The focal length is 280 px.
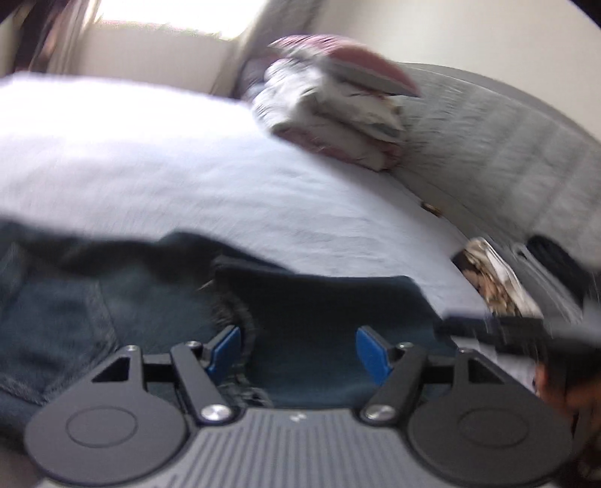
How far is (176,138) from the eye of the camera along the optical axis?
545 mm

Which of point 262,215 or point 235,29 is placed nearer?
point 262,215

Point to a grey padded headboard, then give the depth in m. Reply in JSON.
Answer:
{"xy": [506, 149], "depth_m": 0.739}

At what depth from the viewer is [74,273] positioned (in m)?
0.164

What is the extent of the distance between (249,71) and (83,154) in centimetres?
204.0

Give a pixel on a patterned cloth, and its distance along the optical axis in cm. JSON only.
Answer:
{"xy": [492, 277], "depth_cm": 48.9}

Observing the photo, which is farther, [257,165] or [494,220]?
[494,220]

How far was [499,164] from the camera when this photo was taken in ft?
2.493

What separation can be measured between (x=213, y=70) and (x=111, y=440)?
8.647ft

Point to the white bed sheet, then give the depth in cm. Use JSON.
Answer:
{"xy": [187, 169], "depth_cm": 43.2}

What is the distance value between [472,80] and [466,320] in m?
1.259

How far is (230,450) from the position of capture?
47 mm

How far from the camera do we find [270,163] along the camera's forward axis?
0.618 meters

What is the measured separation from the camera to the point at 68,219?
0.225 meters

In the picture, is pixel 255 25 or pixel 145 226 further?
pixel 255 25

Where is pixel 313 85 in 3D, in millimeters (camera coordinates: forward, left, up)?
(816, -50, 608)

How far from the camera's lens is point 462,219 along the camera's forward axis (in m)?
0.853

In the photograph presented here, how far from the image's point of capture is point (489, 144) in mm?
797

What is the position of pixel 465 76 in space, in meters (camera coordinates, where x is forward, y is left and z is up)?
(0.888, -0.760, 0.857)

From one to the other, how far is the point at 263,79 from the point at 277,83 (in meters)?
1.043
